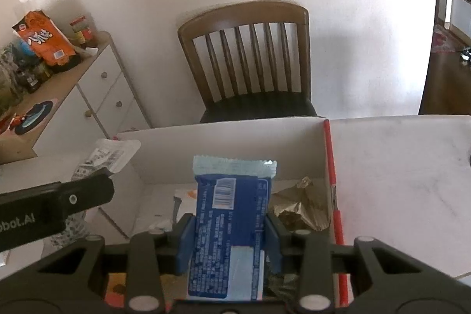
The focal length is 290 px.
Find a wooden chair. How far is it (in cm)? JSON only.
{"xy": [248, 58], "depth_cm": 104.1}
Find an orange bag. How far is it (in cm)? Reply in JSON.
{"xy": [42, 40], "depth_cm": 77.6}
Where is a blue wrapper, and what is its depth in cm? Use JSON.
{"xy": [229, 229], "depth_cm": 13.6}
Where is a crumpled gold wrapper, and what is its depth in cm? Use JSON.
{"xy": [299, 205], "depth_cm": 30.4}
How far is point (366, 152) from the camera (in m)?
0.40
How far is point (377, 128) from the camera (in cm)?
42.4
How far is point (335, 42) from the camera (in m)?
0.99
